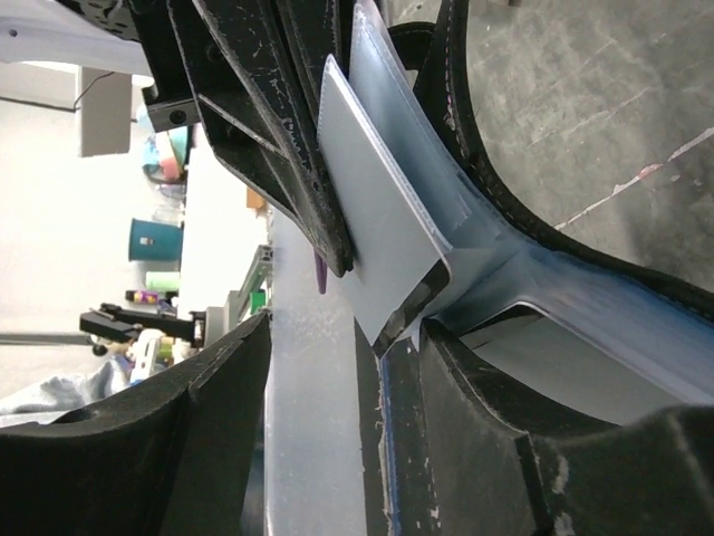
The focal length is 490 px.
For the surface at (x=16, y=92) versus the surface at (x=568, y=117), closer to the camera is the surface at (x=568, y=117).
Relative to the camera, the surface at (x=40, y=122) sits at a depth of 275.7 centimetres.
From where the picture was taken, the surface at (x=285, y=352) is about 72.7 centimetres away.
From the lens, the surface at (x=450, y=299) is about 12.0 centimetres away.
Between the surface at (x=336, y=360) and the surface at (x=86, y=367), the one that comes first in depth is the surface at (x=336, y=360).
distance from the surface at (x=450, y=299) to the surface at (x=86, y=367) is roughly 286.5 centimetres
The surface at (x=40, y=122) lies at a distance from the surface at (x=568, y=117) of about 325.8 centimetres.
